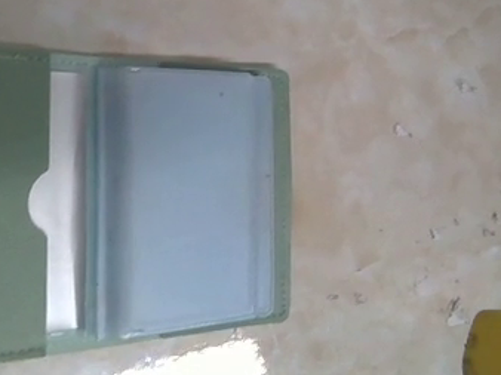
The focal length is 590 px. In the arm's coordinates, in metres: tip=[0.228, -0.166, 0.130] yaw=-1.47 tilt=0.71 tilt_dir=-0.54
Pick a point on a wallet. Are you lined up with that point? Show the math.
Wallet: at (42, 202)
Spot straight below the gripper: (17, 253)
Gap right in the image ~ 0.007 m
Gap up in the image ~ 0.017 m
Image right, in the arm's axes = (cos(yaw), sin(yaw)) = (cos(-1.47), sin(-1.47)) = (0.101, -0.995)
Image up, in the arm's axes = (-sin(yaw), cos(yaw)) = (0.995, 0.101)
Move = gap right * image right + gap up * image up = 0.007 * (0.101, -0.995) + 0.017 * (0.995, 0.101) = (0.018, -0.005) m
Target = tip + move = (0.228, -0.166) + (0.018, -0.005) = (0.246, -0.171) m
Distance to move = sqrt(0.018**2 + (-0.005)**2) = 0.019 m
Lined up (within 0.02 m)? 0.019 < 0.02, so yes
